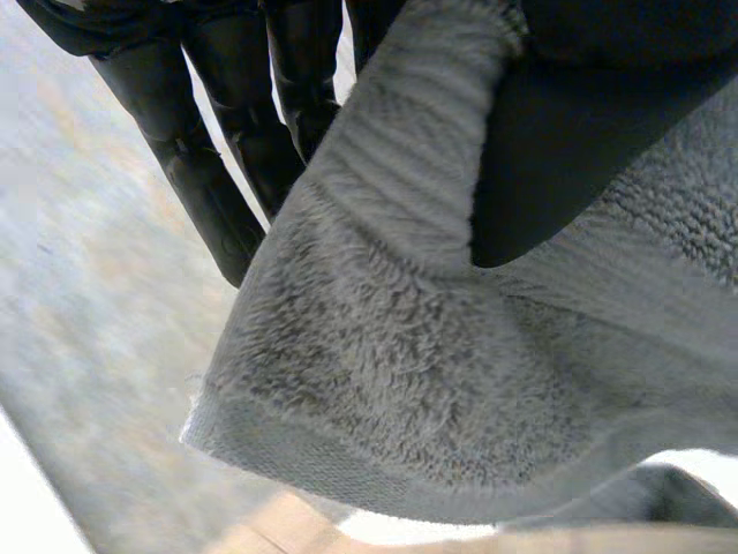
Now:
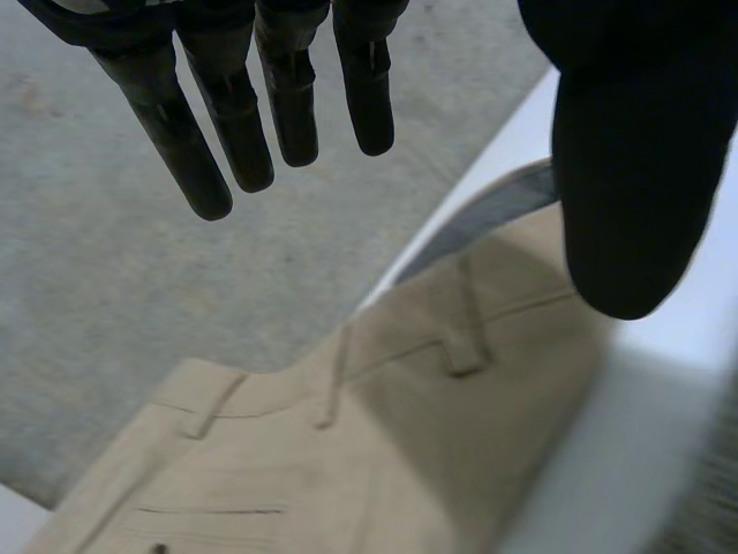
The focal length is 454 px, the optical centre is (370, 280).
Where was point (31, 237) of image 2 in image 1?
[181, 319]
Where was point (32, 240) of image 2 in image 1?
[180, 322]
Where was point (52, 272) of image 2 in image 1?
[184, 352]
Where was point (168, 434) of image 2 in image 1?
out of view
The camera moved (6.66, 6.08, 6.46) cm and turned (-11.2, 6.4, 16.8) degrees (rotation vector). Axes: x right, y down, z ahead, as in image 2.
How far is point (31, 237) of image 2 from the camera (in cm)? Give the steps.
Same point in image 1: (181, 319)
Lens distortion: small
Without the rotation = (181, 319) rotated by (11.2, -6.4, -16.8) degrees = (129, 294)
Shift in x = 129 − 31 = 98 px
Pixels from centre = 129 − 370 = -241 px
Depth = (focal length × move right − pixels from centre × move ahead) / shift = (454 × 6.66 − (-241) × 6.46) / 98 = (3023.64 − (-1556.86)) / 98 = 4580.5 / 98 = 46.7 cm
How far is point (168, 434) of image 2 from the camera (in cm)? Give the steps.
Same point in image 1: out of view, so can't triangulate
Depth ≈ 28.6 cm
